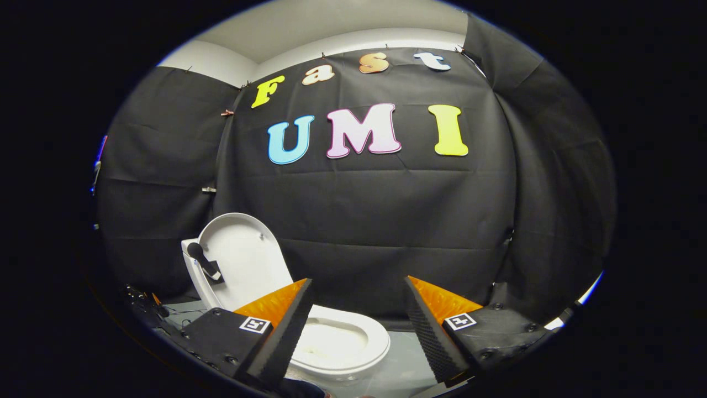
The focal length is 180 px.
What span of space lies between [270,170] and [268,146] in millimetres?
200

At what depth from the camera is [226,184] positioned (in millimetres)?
1069

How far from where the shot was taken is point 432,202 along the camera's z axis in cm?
70.8

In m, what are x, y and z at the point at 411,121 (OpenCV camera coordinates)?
(0.256, -0.465, 0.757)

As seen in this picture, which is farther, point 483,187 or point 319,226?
point 319,226

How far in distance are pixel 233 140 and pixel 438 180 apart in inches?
58.50

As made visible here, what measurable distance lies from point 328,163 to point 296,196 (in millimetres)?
251

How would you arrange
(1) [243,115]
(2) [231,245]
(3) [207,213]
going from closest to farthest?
(2) [231,245] → (3) [207,213] → (1) [243,115]

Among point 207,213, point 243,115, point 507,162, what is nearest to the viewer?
point 507,162

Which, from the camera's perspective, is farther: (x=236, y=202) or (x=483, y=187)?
(x=236, y=202)

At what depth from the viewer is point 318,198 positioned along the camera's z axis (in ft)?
2.80

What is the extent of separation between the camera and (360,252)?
0.78 meters

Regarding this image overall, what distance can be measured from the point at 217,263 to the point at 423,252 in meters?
0.76

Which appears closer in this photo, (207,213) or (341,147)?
(341,147)

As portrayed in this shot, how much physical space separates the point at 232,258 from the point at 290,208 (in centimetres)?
48.8

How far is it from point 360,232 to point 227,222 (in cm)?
53.7

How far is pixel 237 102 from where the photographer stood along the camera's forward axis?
1144 millimetres

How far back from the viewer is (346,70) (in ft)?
2.95

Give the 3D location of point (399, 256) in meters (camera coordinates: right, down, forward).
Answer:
(0.177, 0.246, 0.730)

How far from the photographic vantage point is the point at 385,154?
2.558 ft

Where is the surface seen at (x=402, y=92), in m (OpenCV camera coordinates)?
(0.245, -0.710, 0.779)

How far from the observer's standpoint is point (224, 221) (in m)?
0.45

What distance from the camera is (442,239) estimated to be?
0.69 m
